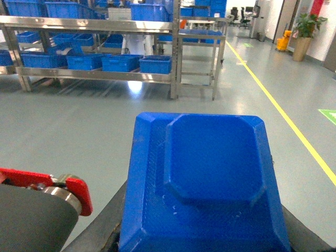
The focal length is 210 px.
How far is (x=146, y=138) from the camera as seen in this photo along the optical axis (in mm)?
67

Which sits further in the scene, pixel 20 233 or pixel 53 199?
pixel 53 199

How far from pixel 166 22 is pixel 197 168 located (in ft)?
7.803

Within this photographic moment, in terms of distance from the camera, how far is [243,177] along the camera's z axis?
6.2 cm

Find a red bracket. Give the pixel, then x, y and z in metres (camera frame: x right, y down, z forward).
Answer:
(74,192), at (-0.185, 0.115, 0.400)

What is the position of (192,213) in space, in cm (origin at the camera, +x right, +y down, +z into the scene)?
(0.6, 2.4, 6.2)

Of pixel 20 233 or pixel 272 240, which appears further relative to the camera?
pixel 20 233

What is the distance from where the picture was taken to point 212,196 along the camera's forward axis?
0.060 metres

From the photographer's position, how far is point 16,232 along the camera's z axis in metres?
0.302

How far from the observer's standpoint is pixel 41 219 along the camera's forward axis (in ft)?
1.085

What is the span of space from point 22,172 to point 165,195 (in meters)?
0.449

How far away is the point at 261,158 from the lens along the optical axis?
65 millimetres

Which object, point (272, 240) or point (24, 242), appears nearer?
point (272, 240)

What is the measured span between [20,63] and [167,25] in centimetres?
184.9

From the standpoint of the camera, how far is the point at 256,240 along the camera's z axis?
6.0 cm

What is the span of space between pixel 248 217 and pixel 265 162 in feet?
0.056

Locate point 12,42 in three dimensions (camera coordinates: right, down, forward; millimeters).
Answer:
(-1862, -1030, 2464)

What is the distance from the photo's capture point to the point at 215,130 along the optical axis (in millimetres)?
68
